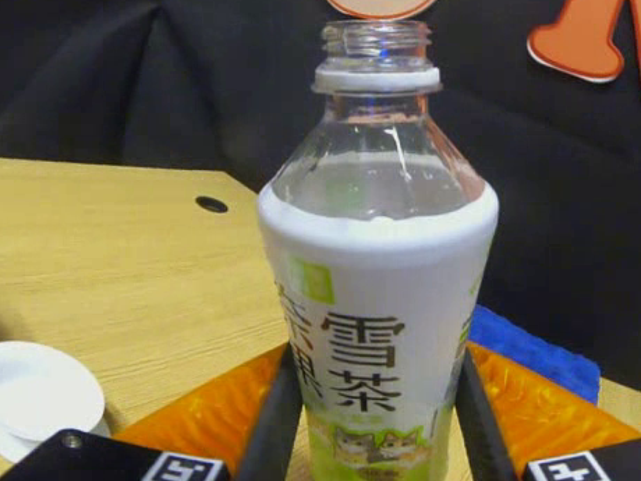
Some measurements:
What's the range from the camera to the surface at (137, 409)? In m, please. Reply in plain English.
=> Seen from the camera, the surface at (137, 409) lies at a depth of 0.273 m.
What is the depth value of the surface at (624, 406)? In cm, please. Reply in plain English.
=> From the viewpoint of this photo, the surface at (624, 406) is 39.5 cm away.
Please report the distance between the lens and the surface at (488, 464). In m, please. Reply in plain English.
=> The estimated depth of the surface at (488, 464) from the camera is 0.086 m.
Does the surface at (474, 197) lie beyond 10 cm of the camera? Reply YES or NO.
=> NO
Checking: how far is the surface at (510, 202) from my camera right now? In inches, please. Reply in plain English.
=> In camera coordinates, the surface at (510, 202) has a depth of 18.2 in.
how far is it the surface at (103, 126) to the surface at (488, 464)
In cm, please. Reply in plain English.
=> The Euclidean distance from the surface at (103, 126) to the surface at (488, 464) measures 94.0 cm.
